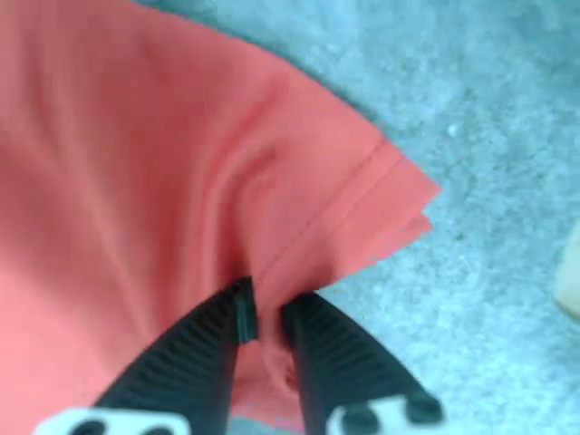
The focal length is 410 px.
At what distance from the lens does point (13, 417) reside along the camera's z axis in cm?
15.7

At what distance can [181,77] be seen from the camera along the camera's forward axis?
0.343 ft

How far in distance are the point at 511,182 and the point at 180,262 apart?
0.332 feet

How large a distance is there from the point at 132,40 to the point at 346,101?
0.185ft

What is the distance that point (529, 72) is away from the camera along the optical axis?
0.107m

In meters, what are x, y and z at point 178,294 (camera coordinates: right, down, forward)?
(-0.035, 0.024, 0.130)

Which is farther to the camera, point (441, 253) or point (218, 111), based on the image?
point (441, 253)

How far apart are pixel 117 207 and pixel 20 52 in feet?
0.149

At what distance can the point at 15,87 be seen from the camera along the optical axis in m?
0.106

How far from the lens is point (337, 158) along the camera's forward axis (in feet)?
0.357

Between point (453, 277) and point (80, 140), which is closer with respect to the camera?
point (80, 140)

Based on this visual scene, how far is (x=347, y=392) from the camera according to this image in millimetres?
82

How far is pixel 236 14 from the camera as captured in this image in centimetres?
10.2

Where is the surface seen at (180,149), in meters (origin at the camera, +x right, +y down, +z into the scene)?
(-0.029, -0.019, 0.112)

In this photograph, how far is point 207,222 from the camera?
0.118m

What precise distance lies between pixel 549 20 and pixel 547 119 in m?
0.025

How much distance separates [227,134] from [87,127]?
0.037 metres

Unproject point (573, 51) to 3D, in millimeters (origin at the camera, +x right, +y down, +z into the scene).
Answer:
(73, -43, 105)

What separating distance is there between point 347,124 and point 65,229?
8.9cm

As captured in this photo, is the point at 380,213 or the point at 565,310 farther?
the point at 565,310

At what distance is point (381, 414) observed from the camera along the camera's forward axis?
7.3 cm
